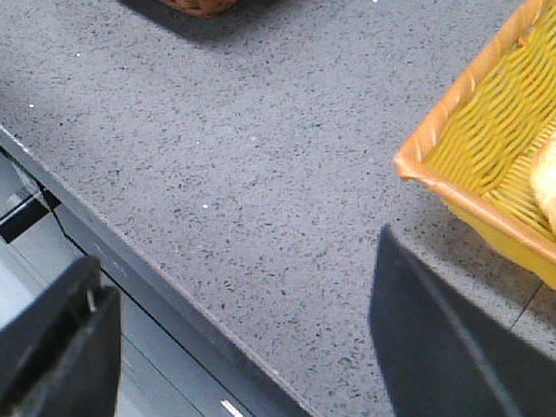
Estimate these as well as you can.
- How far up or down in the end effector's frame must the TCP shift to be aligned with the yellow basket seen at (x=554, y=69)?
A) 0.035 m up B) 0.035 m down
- B) 0.035 m down
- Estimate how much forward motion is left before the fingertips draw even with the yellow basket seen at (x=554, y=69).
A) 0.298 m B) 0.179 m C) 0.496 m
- A) 0.298 m
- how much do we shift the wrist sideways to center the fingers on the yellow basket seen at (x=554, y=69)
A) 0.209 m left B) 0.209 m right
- B) 0.209 m right
